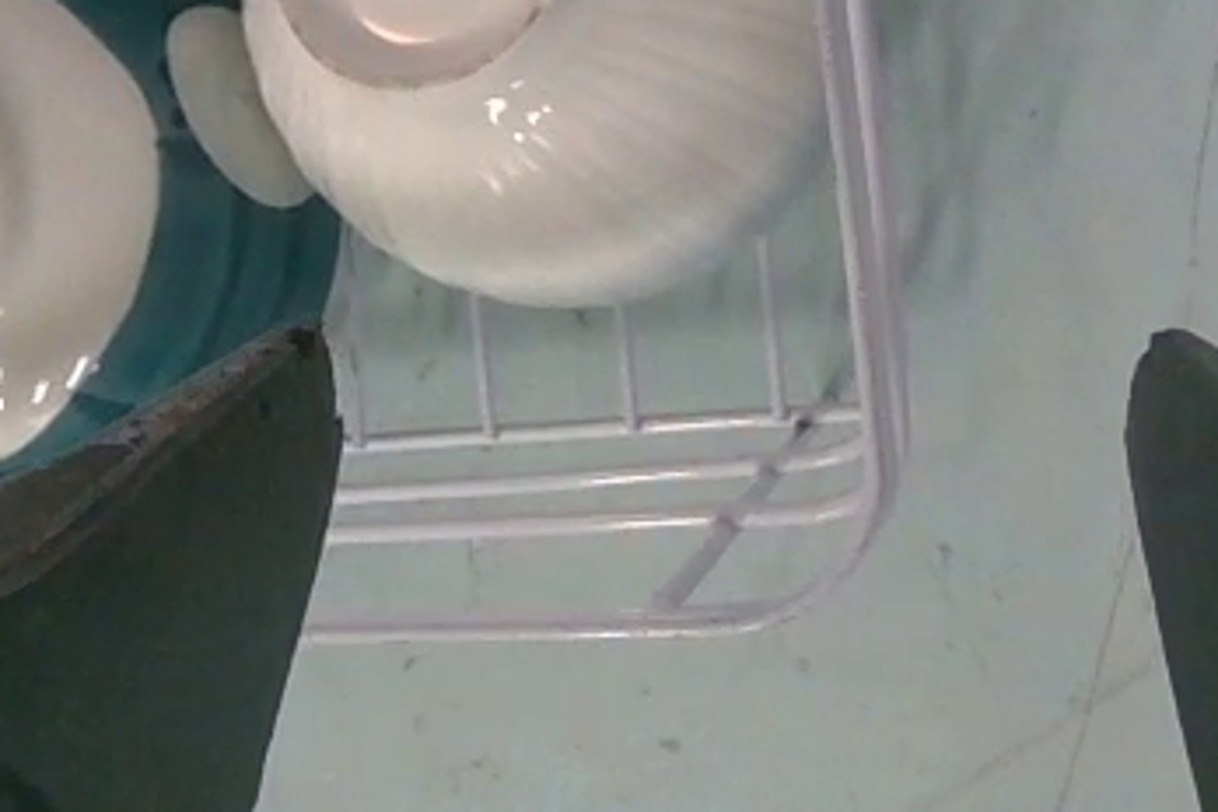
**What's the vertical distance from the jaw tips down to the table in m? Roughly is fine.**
0.15

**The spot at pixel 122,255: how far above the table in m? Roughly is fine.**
0.07

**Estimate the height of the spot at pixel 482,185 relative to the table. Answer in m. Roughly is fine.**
0.08

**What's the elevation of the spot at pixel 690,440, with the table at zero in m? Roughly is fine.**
0.00

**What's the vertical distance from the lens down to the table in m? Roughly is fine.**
0.29

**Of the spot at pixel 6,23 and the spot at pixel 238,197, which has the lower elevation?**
spot at pixel 238,197

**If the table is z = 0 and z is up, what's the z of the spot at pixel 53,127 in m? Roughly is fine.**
0.08

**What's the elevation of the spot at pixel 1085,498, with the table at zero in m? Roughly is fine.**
0.00

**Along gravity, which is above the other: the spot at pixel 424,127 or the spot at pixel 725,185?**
spot at pixel 424,127

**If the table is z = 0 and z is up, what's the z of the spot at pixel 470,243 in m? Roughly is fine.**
0.07

